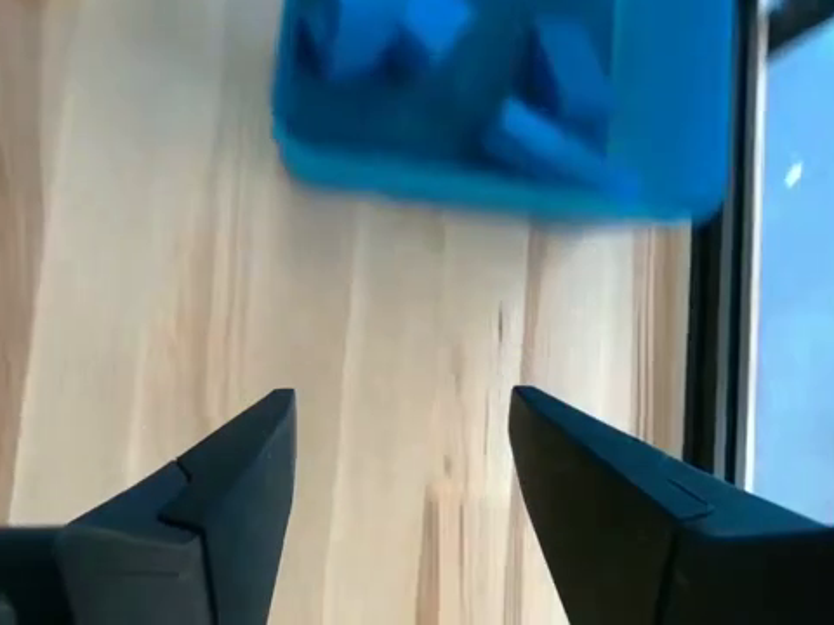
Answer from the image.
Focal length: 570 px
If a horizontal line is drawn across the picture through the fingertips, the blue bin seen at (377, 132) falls above it.
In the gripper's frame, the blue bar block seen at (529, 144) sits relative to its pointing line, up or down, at 37 mm up.
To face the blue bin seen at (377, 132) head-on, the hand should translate 1 mm left and 42 mm up.
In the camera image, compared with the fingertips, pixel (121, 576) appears lower.
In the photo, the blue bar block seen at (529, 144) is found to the right of the gripper.
